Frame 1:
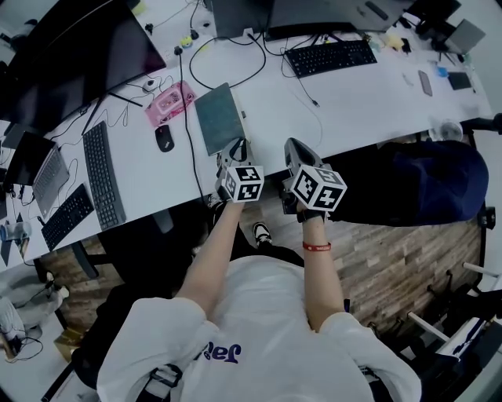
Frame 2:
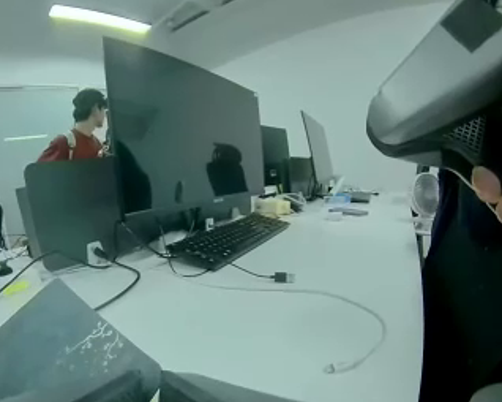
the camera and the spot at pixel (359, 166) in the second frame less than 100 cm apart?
No
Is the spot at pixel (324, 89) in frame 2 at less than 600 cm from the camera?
Yes
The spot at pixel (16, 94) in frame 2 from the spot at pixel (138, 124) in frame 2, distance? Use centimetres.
Straight line: 308 cm.
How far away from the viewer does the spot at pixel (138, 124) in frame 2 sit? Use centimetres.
The camera is 44 cm from the spot at pixel (138, 124) in frame 2.
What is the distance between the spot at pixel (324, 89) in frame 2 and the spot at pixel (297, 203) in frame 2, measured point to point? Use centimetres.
approx 250 cm
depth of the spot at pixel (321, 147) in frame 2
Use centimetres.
161 cm or so.
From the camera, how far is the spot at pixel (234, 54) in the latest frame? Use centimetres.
The camera is 364 cm from the spot at pixel (234, 54) in the latest frame.
